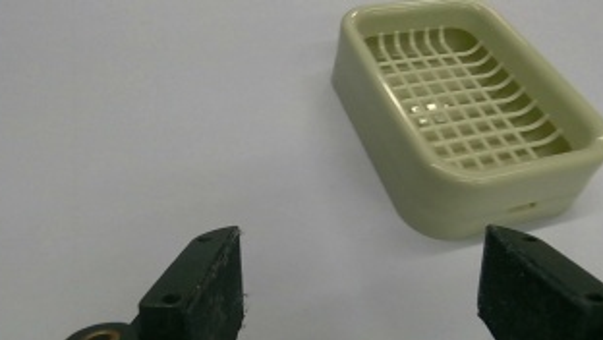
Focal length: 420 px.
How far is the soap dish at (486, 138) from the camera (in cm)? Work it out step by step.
Physical size ~ 9.0 cm
Edge pixels: (369, 156), (548, 64)
Apparent size = sqrt((548 - 369)**2 + (156 - 64)**2) = 201 px
Depth = focal length * physical size / apparent size = 420 * 9.0 / 201 = 18.8 cm
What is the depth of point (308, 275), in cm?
15.5
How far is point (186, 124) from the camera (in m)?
0.196
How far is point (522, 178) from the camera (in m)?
0.152
